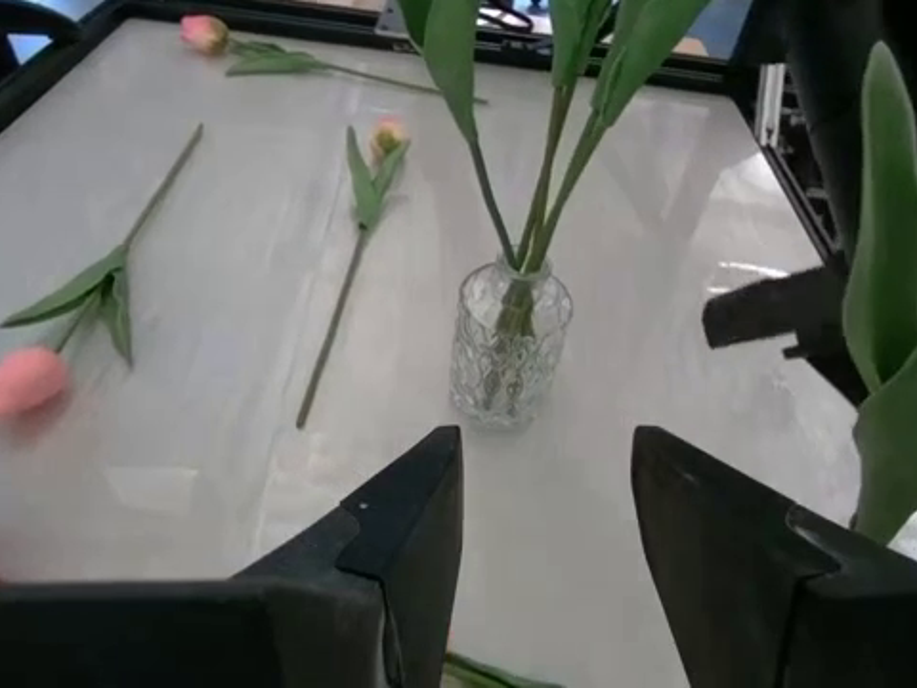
L/R of the pink tulip bud at pixel (x=29, y=379) w.r.t. gripper:
Left
